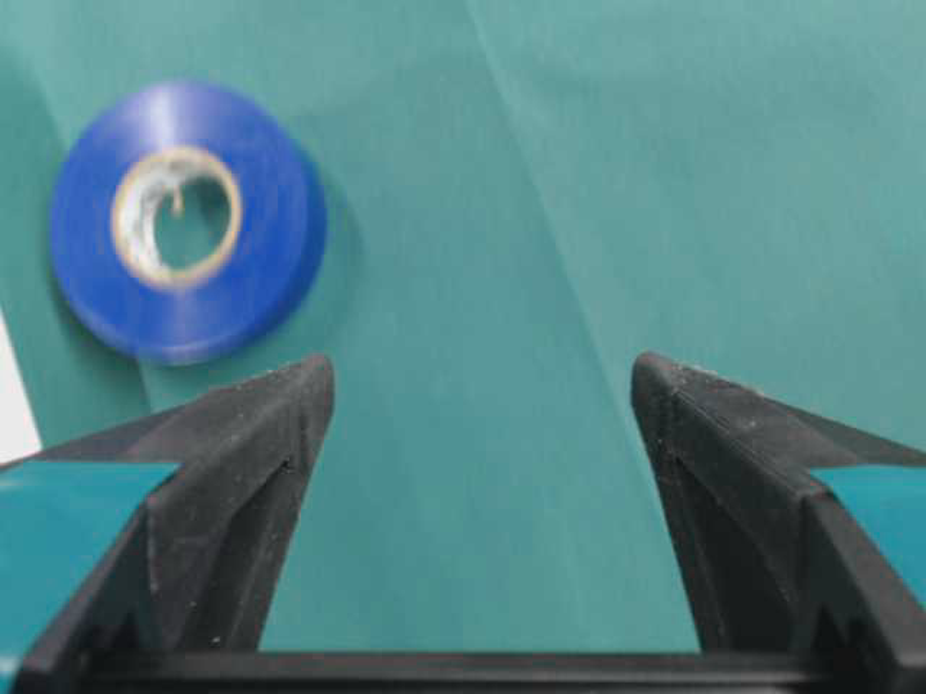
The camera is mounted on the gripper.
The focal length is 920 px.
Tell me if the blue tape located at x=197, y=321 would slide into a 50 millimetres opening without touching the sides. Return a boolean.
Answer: false
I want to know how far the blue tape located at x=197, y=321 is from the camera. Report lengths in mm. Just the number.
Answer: 249
